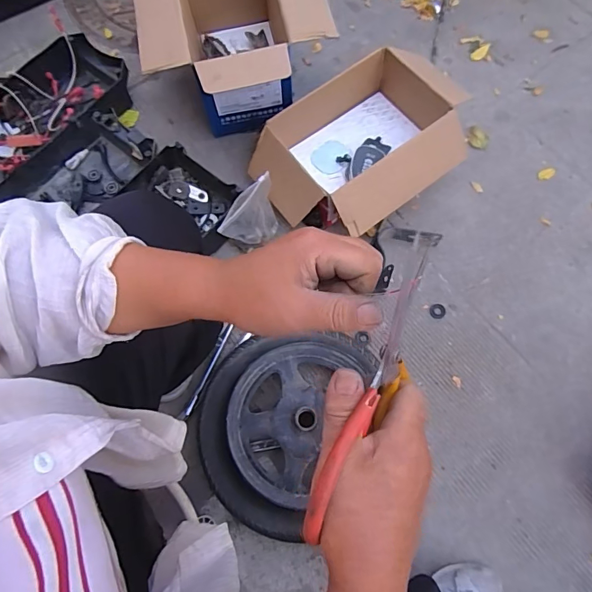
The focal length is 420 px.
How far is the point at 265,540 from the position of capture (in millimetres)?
716

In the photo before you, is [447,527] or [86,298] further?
[447,527]

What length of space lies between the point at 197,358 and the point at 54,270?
1.406ft

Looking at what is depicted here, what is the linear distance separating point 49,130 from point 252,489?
90.5 centimetres

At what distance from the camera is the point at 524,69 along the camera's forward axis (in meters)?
1.046

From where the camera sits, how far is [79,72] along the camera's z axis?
103.6 cm

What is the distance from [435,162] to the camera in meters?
0.835

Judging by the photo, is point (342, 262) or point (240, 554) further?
point (240, 554)

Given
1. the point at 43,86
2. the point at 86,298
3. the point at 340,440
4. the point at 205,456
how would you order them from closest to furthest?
1. the point at 340,440
2. the point at 86,298
3. the point at 205,456
4. the point at 43,86

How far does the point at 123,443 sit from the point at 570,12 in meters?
1.423

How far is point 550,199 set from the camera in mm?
913

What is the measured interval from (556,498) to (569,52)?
3.450 ft

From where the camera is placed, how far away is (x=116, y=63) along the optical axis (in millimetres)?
998

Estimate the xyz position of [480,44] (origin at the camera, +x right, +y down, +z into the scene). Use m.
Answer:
(0.466, -0.635, 1.067)

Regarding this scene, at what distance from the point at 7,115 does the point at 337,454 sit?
112.5 cm

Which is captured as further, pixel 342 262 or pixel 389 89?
pixel 389 89

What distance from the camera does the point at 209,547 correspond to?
436 millimetres

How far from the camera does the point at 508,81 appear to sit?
3.377 feet

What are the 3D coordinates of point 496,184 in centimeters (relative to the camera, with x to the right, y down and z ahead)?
(43.8, -24.4, 92.2)

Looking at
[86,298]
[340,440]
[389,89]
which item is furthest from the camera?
[389,89]

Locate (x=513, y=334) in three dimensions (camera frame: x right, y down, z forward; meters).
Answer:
(0.420, 0.074, 0.817)

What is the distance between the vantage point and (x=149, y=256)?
1.023 ft

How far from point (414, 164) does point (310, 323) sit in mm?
661
